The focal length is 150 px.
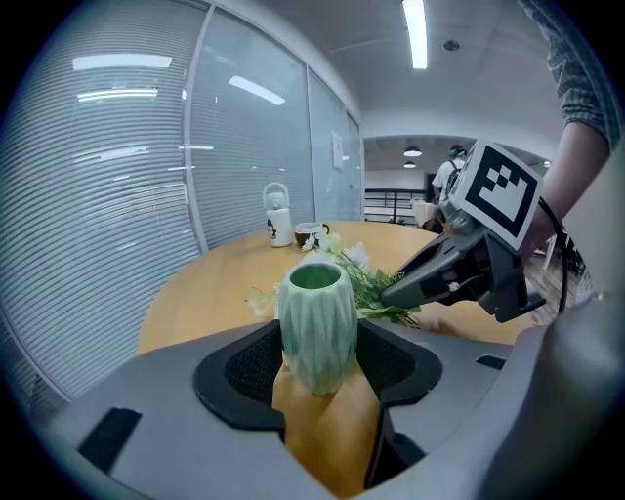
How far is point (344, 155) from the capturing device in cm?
197.3

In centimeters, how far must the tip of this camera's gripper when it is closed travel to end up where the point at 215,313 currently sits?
21.4

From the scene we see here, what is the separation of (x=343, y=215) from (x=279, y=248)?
184.8cm

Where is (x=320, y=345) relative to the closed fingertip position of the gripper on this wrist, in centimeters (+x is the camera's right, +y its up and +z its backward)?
(-0.5, 0.0, 3.7)

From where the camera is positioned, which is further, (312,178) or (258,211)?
(312,178)

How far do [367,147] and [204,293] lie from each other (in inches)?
202.99

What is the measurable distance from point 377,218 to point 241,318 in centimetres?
389.5

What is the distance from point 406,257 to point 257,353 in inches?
15.95

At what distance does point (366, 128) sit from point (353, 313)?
12.325 feet

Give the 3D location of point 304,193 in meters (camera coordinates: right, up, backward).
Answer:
(-0.105, 0.505, -1.286)

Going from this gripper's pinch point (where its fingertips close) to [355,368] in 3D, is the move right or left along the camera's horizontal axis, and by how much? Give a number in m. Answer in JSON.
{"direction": "right", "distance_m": 0.031}

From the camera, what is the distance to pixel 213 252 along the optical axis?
1.670 feet

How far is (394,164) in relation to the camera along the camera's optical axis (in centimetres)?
383.9

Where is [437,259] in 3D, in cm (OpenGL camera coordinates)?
(11.7, -1.0, -11.7)

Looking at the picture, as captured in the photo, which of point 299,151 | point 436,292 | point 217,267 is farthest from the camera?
point 299,151

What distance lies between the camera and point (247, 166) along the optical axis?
30.29 inches

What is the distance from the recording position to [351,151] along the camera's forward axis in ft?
7.243

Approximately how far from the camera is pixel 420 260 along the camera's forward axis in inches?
6.56

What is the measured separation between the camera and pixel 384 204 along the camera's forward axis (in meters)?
3.486

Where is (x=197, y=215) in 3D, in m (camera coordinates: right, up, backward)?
(-0.563, 0.163, -0.584)

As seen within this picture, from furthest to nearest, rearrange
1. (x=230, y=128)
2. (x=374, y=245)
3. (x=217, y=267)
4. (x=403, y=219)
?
(x=403, y=219) → (x=230, y=128) → (x=374, y=245) → (x=217, y=267)

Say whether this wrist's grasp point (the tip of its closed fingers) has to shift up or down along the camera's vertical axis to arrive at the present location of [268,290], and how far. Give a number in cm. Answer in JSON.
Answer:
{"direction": "down", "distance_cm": 2.7}

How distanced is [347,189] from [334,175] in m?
0.519

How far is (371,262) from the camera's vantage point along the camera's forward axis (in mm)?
354

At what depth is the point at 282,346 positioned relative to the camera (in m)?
0.084

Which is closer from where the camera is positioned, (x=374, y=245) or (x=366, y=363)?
(x=366, y=363)

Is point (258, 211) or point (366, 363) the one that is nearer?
point (366, 363)
